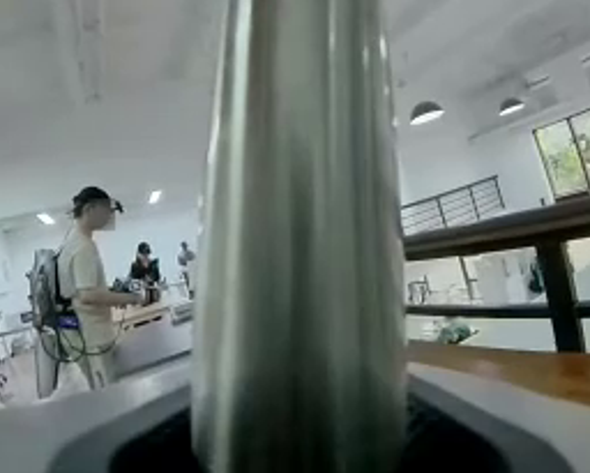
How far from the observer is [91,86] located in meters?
3.416

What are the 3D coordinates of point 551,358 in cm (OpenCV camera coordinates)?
(50.3, 25.8, 58.3)

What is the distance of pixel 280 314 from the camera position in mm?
66

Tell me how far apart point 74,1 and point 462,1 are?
4.249 metres

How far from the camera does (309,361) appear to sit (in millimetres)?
67

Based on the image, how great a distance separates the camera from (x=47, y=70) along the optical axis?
9.656 ft

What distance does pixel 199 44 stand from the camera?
3.609 meters

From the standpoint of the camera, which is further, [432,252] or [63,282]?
[63,282]

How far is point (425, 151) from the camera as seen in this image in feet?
19.085

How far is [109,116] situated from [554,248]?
4.776 metres

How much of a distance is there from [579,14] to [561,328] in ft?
18.040

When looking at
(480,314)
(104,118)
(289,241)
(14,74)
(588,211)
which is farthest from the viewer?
(104,118)

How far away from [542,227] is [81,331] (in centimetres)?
221.7

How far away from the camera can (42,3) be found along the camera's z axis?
2.131m

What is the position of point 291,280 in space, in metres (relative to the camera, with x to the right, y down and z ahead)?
(-0.001, 0.008, 0.065)

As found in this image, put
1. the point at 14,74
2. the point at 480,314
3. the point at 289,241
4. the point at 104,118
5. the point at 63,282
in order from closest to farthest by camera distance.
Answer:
the point at 289,241
the point at 480,314
the point at 63,282
the point at 14,74
the point at 104,118

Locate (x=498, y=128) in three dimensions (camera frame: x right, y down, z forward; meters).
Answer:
(3.762, -1.943, 5.593)

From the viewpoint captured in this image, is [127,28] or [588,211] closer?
[588,211]

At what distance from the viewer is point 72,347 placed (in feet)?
6.065

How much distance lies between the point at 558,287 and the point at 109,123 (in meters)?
4.813

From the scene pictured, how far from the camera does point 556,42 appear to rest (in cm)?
402.5

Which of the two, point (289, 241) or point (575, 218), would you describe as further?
point (575, 218)

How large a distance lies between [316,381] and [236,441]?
23 millimetres
